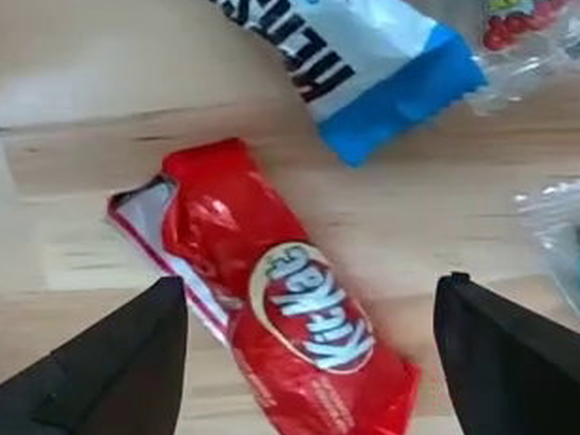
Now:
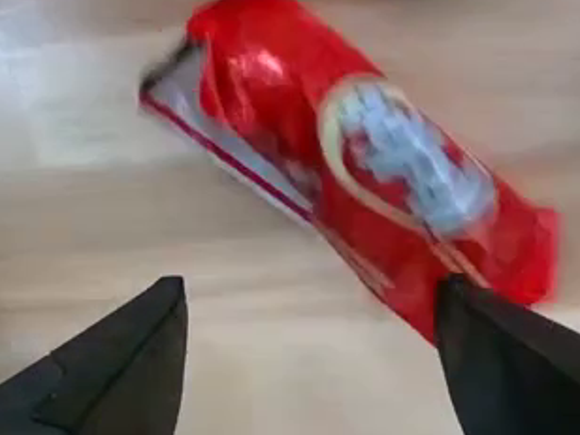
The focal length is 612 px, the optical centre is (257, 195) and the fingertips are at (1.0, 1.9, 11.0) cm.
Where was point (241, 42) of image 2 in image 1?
[203, 188]
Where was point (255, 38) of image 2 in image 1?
[214, 187]
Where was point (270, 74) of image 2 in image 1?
[221, 220]
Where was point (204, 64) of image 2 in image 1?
[169, 200]
